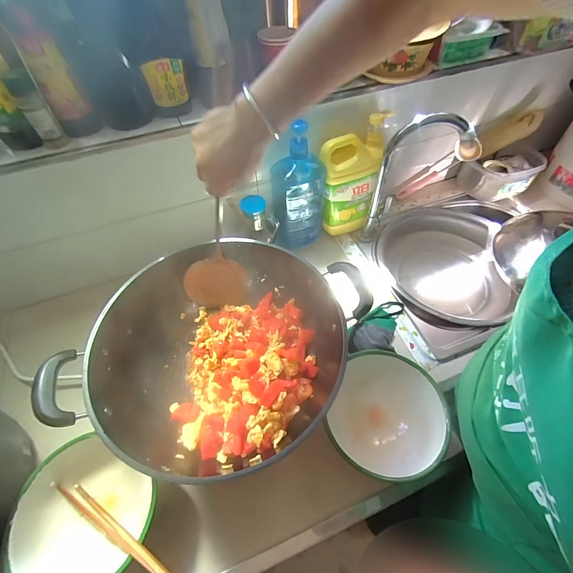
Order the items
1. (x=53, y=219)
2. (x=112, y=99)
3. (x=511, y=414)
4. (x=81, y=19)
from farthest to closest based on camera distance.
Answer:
(x=53, y=219) → (x=112, y=99) → (x=81, y=19) → (x=511, y=414)

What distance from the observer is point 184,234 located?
0.68 meters

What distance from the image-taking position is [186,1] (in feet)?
1.43

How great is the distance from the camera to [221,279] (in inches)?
21.22

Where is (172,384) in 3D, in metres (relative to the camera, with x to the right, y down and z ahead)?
(-0.181, 0.155, 0.489)

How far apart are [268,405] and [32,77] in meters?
0.56

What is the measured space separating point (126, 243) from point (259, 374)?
422mm

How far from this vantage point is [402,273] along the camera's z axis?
0.83 meters

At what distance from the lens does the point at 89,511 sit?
1.410 feet

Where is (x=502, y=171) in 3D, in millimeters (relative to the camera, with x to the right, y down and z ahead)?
(544, -290, 774)

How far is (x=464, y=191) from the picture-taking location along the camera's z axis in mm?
841

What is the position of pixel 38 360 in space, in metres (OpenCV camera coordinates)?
(-0.470, 0.139, 0.582)

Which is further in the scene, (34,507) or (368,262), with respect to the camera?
(368,262)

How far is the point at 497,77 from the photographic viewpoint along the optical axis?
2.227 ft

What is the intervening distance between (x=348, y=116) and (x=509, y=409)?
58.2 centimetres

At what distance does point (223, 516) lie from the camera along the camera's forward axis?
1.482ft

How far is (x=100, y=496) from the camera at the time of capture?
1.530 feet

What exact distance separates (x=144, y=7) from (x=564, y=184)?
3.264 ft

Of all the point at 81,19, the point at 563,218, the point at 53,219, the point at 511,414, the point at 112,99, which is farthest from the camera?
the point at 563,218

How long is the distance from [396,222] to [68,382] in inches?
31.65

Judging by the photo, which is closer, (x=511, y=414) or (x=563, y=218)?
(x=511, y=414)

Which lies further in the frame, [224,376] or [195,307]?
[195,307]

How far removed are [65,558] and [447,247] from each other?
943mm
